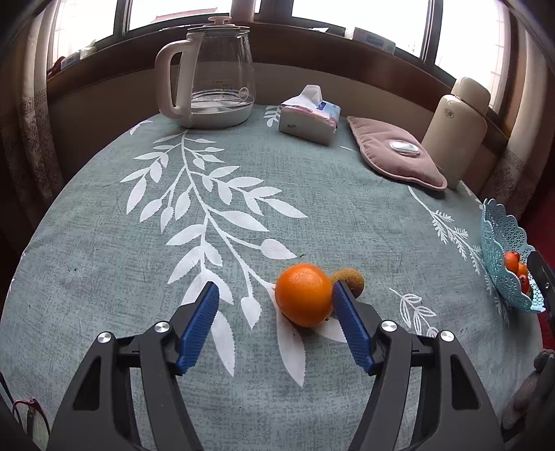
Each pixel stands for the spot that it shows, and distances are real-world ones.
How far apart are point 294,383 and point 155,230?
159 mm

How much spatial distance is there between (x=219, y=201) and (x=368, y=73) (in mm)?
529

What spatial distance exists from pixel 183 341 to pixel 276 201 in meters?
0.162

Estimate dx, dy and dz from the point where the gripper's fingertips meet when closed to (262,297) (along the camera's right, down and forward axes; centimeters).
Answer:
(-0.8, 1.3, 1.1)

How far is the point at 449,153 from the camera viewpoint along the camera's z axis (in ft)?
0.969

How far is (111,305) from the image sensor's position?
0.112 metres

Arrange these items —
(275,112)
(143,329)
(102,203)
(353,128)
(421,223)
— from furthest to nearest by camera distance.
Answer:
(275,112) → (353,128) → (421,223) → (102,203) → (143,329)

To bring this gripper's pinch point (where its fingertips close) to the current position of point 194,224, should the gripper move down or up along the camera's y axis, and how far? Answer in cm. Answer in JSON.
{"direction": "up", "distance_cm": 3.9}

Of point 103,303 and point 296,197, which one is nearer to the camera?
point 103,303

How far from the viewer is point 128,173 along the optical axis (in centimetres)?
20.1

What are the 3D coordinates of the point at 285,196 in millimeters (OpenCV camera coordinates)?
(11, -33, 216)

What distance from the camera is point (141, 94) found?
41.9 cm

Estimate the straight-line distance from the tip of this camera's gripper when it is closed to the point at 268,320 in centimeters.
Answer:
2.5

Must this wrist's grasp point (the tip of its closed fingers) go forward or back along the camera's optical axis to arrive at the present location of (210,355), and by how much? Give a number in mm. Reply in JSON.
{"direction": "back", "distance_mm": 22}

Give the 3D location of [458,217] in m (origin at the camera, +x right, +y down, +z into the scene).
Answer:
(0.300, -0.020, 0.255)

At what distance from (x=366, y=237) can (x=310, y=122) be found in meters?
0.211

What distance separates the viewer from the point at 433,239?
0.678 feet

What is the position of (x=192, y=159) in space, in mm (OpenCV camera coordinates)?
(-101, -85, 238)

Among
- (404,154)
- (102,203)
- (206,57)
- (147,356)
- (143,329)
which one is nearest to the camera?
(147,356)

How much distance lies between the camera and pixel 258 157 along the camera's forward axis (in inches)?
10.03

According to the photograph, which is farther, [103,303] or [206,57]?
[206,57]

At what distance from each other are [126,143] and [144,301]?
25.6cm

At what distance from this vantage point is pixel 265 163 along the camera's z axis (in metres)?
0.248

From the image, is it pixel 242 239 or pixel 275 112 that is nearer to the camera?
pixel 242 239

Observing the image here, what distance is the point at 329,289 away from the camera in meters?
0.123

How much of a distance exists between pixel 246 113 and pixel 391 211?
11.47 inches

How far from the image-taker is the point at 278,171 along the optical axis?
0.792 ft
